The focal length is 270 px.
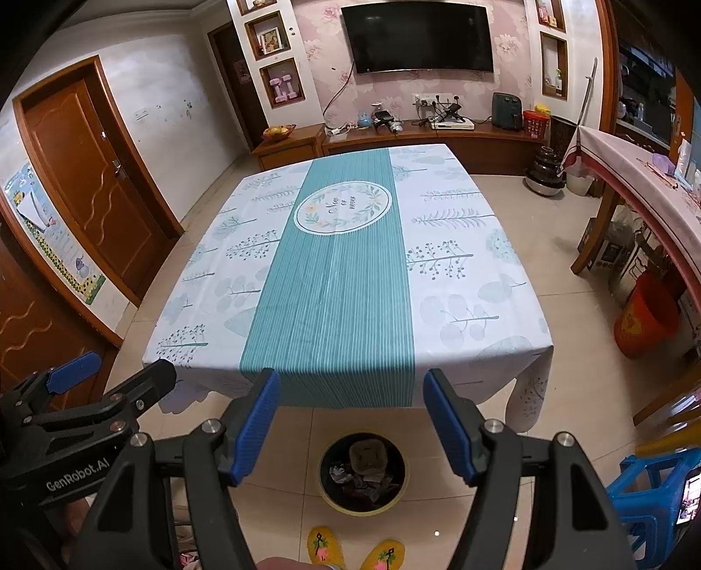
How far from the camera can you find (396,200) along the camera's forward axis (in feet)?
1.652

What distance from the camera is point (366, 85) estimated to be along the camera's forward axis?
1.580 meters

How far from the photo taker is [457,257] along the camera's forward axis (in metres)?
0.381

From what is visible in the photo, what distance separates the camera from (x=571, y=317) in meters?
0.925

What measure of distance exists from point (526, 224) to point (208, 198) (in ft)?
9.554

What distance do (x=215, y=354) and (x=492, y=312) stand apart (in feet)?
1.278

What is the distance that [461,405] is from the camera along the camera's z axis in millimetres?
87

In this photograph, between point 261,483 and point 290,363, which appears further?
point 261,483

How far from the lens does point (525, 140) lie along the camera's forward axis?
1.414 metres

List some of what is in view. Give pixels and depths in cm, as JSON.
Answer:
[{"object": "cloth-covered table", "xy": [482, 272], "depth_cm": 35.5}]

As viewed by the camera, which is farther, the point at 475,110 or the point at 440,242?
the point at 475,110

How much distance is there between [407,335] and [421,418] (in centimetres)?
66.0

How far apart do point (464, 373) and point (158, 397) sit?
31.3 centimetres

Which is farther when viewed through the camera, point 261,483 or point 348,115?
point 348,115

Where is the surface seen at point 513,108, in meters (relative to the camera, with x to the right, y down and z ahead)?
(1.219, -1.458, 1.346)

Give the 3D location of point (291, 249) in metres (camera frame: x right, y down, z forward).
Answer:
(-0.108, -0.094, 0.467)

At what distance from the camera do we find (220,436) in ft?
0.220

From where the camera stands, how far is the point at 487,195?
156.7cm
